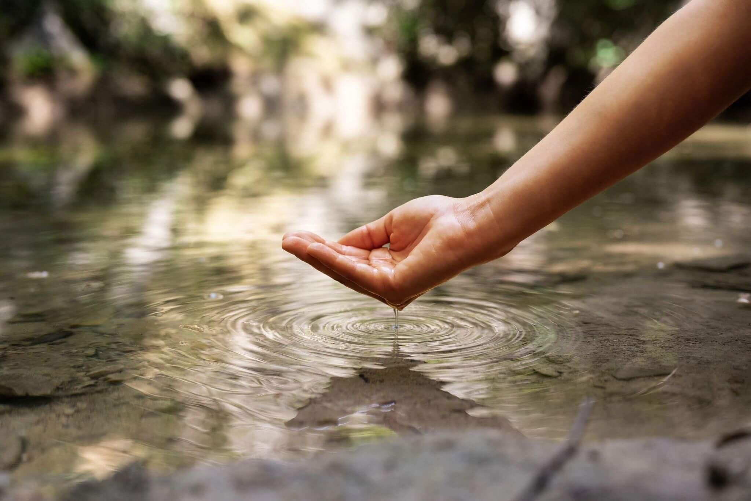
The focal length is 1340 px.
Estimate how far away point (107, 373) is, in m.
1.02
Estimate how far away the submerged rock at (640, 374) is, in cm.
100.6
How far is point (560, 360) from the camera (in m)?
1.04
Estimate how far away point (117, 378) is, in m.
1.00
